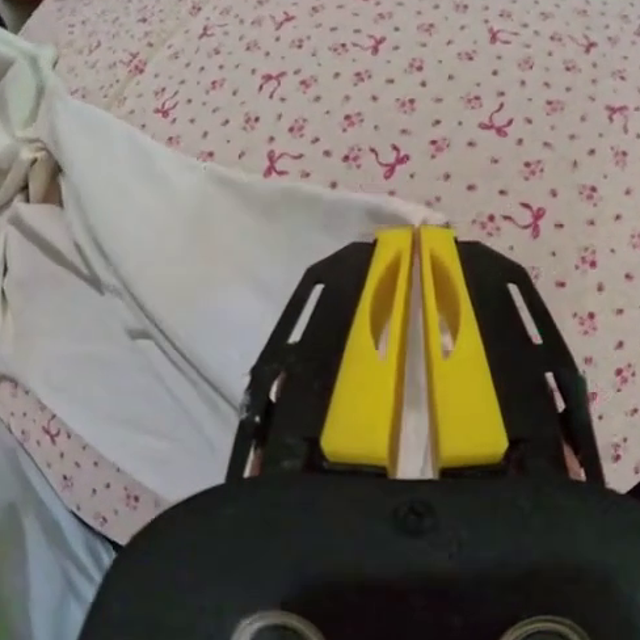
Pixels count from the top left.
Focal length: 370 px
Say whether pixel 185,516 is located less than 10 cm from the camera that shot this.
Yes
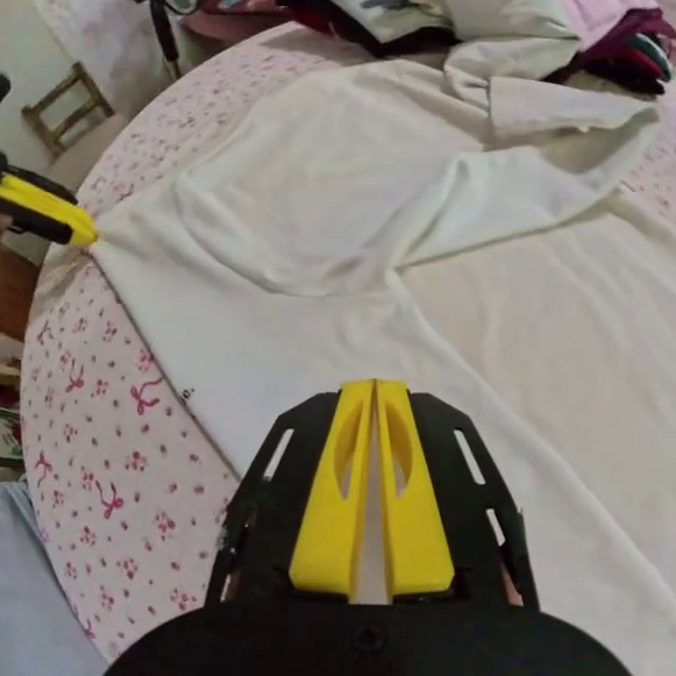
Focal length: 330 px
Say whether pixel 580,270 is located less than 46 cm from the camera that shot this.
Yes
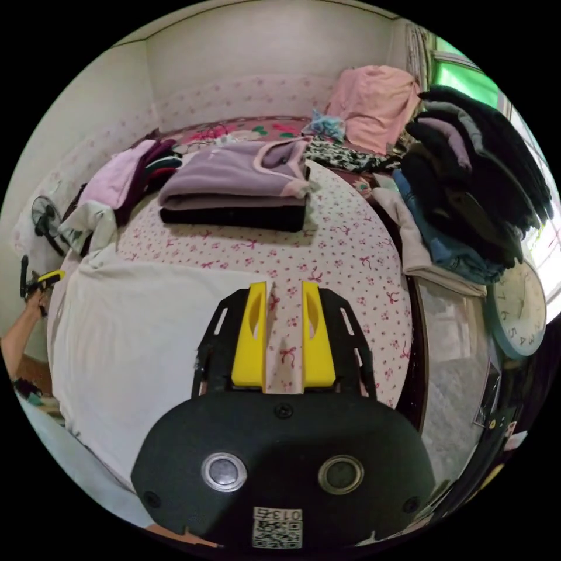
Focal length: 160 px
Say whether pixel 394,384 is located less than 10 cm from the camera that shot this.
No
